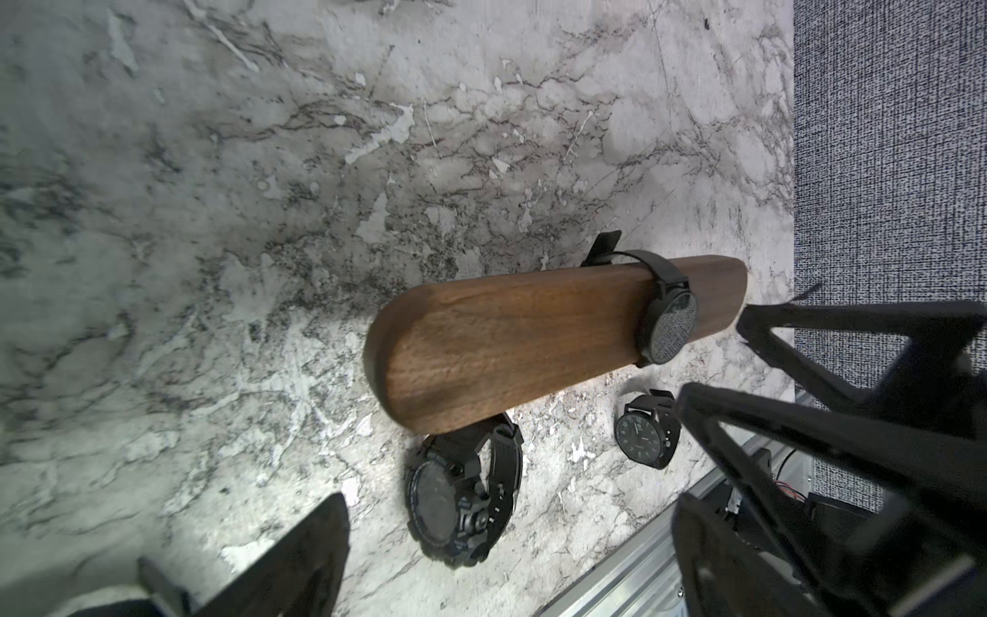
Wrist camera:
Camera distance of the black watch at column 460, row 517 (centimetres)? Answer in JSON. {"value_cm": 16.0}
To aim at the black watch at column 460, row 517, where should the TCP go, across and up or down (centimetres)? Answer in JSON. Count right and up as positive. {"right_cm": -2.0, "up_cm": -6.3}
